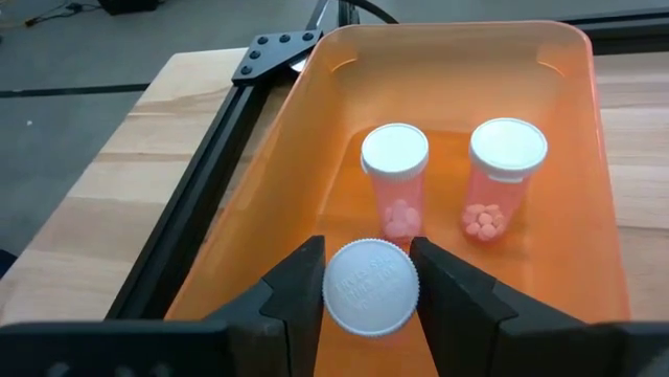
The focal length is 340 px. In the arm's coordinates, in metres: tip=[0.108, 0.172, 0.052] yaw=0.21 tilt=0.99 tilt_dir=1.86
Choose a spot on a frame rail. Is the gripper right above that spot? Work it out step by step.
Frame rail: at (210, 189)
Going straight down, the gripper lands at: (375, 312)
Error right in the image ≈ -0.099 m
Error up in the image ≈ 0.077 m
Image right, in the arm's axes = (cos(yaw), sin(yaw)) = (cos(0.21), sin(0.21)) = (0.978, 0.208)
Image up, in the arm's axes = (-sin(yaw), cos(yaw)) = (-0.208, 0.978)
Move = error right × image right + error up × image up = -0.099 × (0.978, 0.208) + 0.077 × (-0.208, 0.978) = (-0.113, 0.055) m
Goal = tip + move = (0.108, 0.172) + (-0.113, 0.055) = (-0.005, 0.227) m
Distance to move = √((-0.113)² + 0.055²) = 0.126 m
Lined up (within 0.02 m)? 0.126 ≥ 0.02, so no
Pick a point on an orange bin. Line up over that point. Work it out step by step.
Orange bin: at (564, 137)
Going straight down, the gripper lands at: (375, 312)
Error right in the image ≈ 0.088 m
Error up in the image ≈ 0.057 m
Image right, in the arm's axes = (cos(yaw), sin(yaw)) = (cos(0.21), sin(0.21)) = (0.978, 0.208)
Image up, in the arm's axes = (-sin(yaw), cos(yaw)) = (-0.208, 0.978)
Move = error right × image right + error up × image up = 0.088 × (0.978, 0.208) + 0.057 × (-0.208, 0.978) = (0.074, 0.074) m
Goal = tip + move = (0.108, 0.172) + (0.074, 0.074) = (0.182, 0.246) m
Distance to move = √(0.074² + 0.074²) = 0.105 m
Lined up before moving (within 0.02 m)? 0.105 ≥ 0.02, so no
